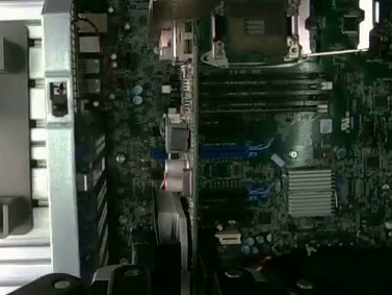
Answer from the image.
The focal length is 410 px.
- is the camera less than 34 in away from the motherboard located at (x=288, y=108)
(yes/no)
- yes
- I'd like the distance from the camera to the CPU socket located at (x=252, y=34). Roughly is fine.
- 15 in
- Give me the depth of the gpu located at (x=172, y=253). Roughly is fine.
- 5 in
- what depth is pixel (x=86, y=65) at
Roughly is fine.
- 14 in
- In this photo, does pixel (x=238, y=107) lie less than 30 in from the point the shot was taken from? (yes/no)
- yes
